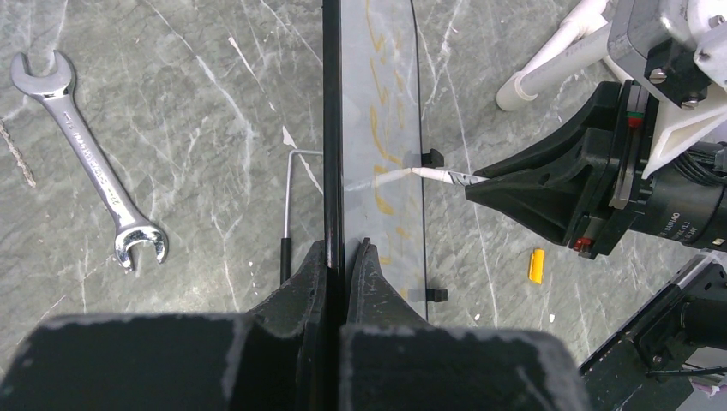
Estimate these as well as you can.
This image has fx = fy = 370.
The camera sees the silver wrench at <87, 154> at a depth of 33.7cm.
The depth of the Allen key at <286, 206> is 38.6cm.
